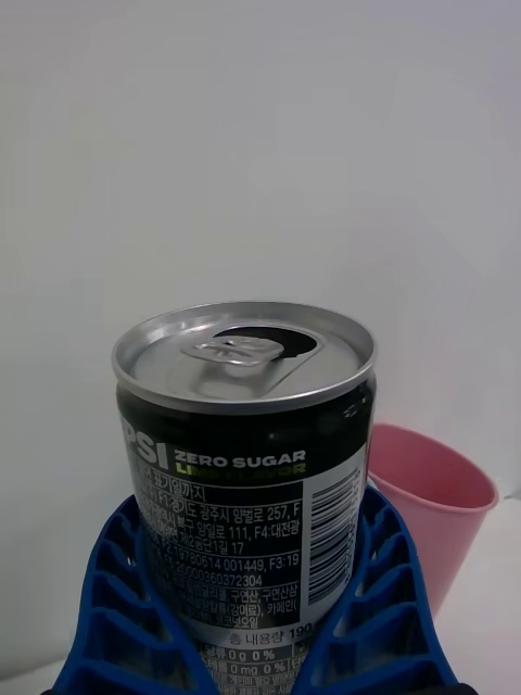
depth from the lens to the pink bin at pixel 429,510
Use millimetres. about 373 mm
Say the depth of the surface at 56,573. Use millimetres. about 350 mm
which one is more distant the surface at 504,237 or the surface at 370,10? the surface at 504,237
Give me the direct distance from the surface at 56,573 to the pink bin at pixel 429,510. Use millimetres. about 321 mm
